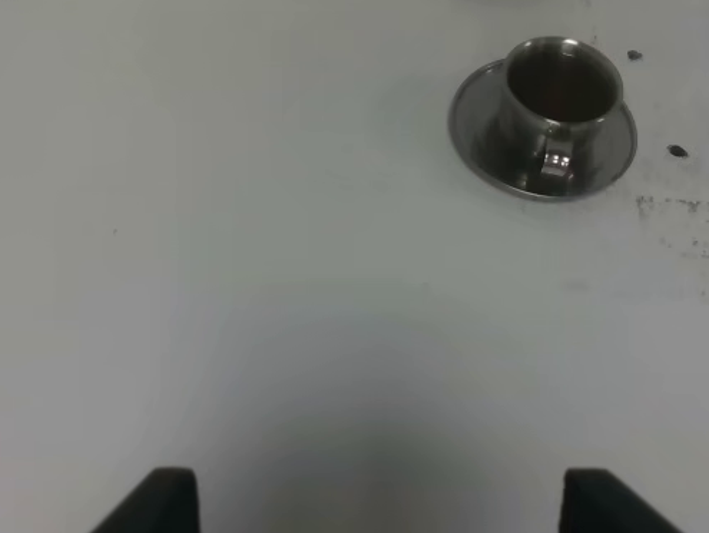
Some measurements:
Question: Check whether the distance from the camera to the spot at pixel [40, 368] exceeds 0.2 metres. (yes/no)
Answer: yes

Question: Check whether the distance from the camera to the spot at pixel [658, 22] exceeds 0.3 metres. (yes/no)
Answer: yes

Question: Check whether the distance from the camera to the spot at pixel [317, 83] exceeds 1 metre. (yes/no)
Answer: no

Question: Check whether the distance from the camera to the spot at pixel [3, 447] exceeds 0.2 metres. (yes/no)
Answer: yes

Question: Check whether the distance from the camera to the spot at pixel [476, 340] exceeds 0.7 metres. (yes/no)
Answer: no

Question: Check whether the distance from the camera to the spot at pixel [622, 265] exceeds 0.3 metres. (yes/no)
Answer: yes

